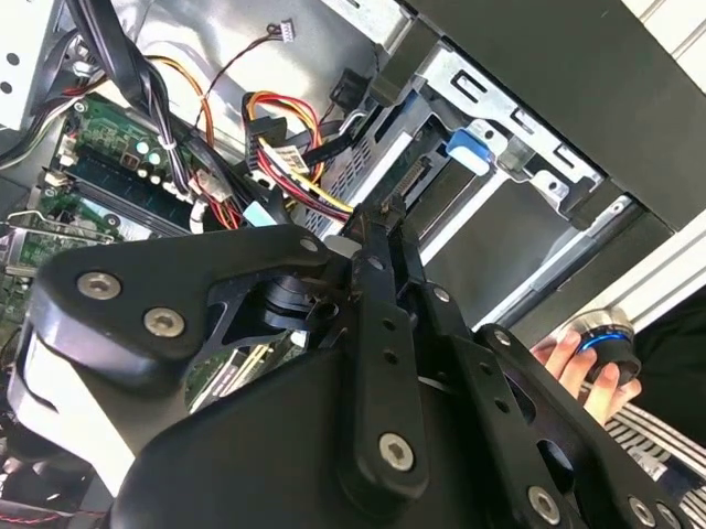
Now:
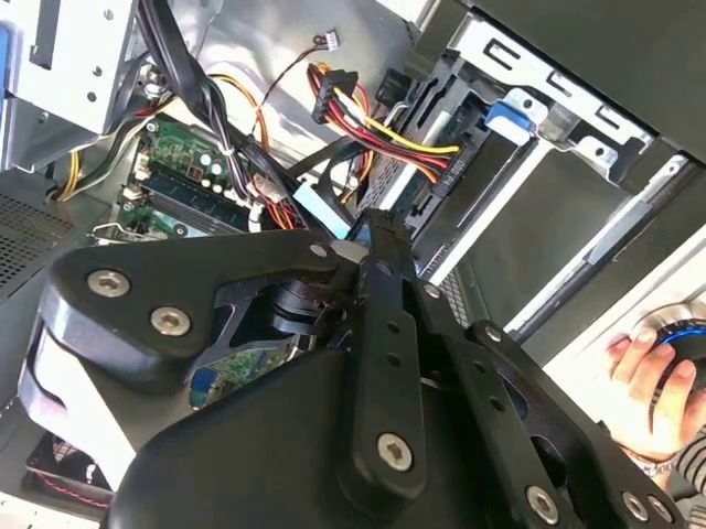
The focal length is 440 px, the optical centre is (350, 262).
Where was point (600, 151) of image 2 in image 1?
[553, 185]
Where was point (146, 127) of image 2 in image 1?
[73, 106]
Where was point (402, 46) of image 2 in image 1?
[361, 47]
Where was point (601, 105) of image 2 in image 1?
[560, 144]
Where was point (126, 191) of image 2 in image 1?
[48, 176]
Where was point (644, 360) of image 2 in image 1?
[571, 362]
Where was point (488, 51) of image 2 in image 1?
[455, 81]
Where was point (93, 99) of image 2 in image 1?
[8, 90]
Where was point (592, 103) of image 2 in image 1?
[552, 141]
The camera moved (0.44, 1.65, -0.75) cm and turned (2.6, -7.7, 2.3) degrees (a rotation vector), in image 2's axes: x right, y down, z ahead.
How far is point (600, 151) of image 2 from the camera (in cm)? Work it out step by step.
In image 1: (553, 185)
Lens distortion: small
Without the rotation = (553, 185) rotated by (-2.6, 7.7, -2.3) degrees = (625, 191)
Parallax in y = 191 - 151 = 40 px
Pixels from centre = 191 - 262 = -71 px
Depth = (focal length × move down - pixels from centre × move ahead) / parallax = (440 × 1.65 - (-71) × (-0.75)) / 40 = (726 - 53.25) / 40 = 672.75 / 40 = 16.8 cm
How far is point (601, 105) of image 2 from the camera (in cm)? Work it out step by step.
In image 1: (560, 144)
Lens distortion: small
Without the rotation = (560, 144) rotated by (-2.6, 7.7, -2.3) degrees = (630, 147)
Parallax in y = 147 - 105 = 42 px
Pixels from centre = 147 - 262 = -115 px
Depth = (focal length × move down - pixels from centre × move ahead) / parallax = (440 × 1.65 - (-115) × (-0.75)) / 42 = (726 - 86.25) / 42 = 639.75 / 42 = 15.2 cm
